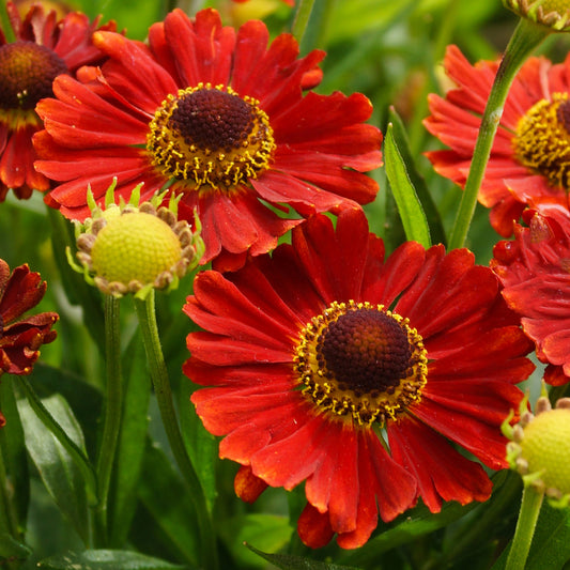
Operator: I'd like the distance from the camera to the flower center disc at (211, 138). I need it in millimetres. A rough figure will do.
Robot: ~222 mm.
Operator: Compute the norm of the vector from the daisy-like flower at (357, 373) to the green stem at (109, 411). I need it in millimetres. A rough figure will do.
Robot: ~38 mm.
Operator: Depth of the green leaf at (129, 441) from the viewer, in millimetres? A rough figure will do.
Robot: ~225 mm.
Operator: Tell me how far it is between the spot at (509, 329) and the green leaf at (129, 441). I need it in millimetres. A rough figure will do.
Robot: ~66 mm.
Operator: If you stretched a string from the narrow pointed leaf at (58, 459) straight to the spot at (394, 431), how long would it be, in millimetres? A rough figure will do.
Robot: ~58 mm.
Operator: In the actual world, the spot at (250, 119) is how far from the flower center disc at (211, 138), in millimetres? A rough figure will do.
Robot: ~8 mm.
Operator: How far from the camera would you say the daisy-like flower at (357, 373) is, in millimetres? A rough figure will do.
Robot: ~206 mm.
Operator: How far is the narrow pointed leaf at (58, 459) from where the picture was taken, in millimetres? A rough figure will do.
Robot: ~225 mm.
